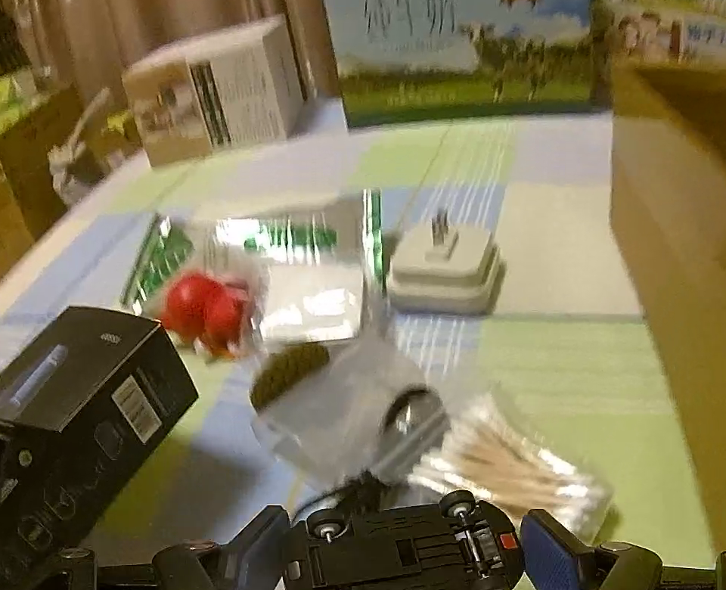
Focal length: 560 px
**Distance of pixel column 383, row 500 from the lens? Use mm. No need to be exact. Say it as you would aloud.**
Two hundred twenty-seven millimetres

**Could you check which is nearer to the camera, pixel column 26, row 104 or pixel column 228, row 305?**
Pixel column 228, row 305

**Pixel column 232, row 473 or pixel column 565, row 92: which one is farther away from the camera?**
Pixel column 565, row 92

